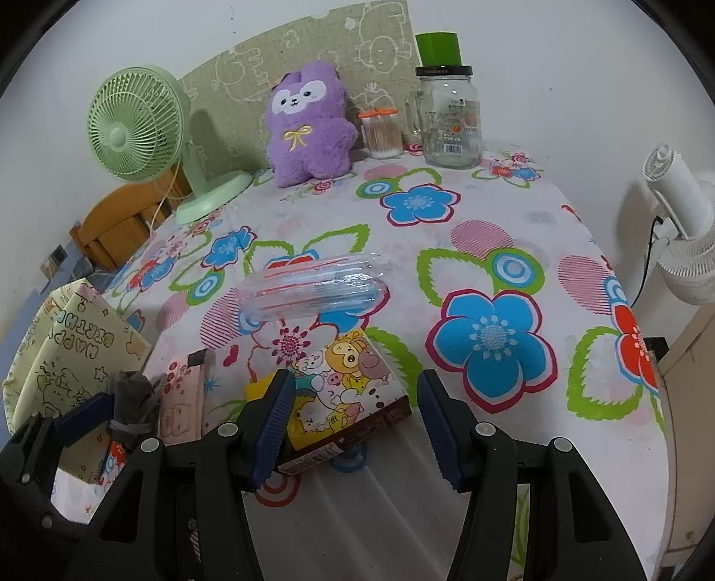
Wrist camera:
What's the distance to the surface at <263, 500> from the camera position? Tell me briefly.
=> About 111 millimetres.
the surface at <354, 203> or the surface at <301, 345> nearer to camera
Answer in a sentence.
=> That's the surface at <301, 345>.
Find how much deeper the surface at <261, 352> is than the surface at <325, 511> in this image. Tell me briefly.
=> 75 millimetres.
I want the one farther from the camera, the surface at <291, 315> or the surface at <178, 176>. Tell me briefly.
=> Looks like the surface at <178, 176>.
